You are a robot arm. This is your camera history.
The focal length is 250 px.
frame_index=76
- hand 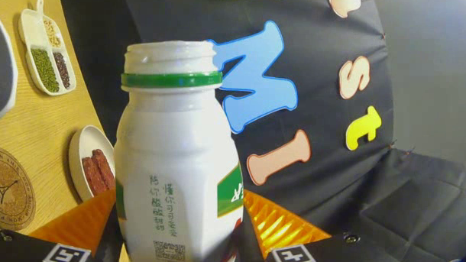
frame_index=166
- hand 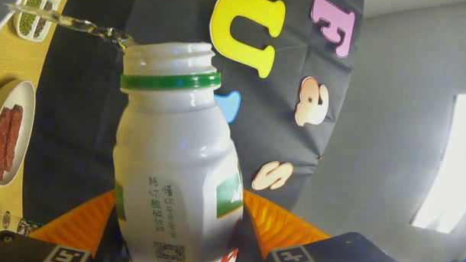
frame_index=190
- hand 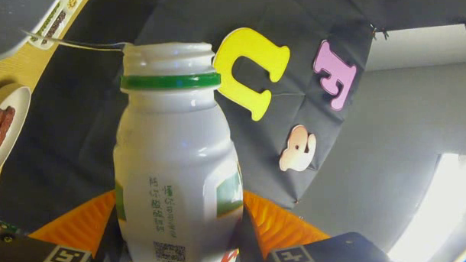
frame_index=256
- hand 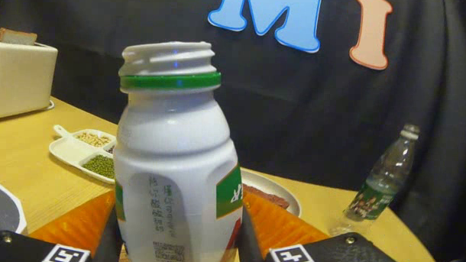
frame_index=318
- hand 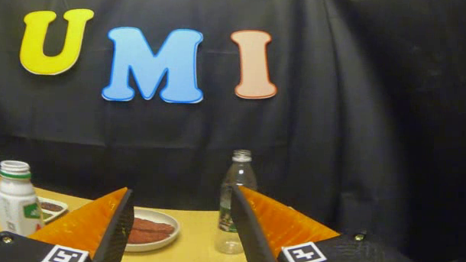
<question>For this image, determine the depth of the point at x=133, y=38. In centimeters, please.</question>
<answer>76.2 cm</answer>
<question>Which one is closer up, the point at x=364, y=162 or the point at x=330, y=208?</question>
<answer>The point at x=364, y=162</answer>
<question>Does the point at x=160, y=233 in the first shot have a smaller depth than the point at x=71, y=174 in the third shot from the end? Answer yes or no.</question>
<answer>Yes</answer>
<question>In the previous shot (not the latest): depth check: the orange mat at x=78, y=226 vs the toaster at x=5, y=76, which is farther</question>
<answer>The toaster</answer>
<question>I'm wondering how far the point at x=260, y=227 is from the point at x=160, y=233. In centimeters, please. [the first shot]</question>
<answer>4.4 cm</answer>
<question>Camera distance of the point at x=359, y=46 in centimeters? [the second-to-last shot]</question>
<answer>67.4 cm</answer>
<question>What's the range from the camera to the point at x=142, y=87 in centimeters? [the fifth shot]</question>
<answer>77.3 cm</answer>
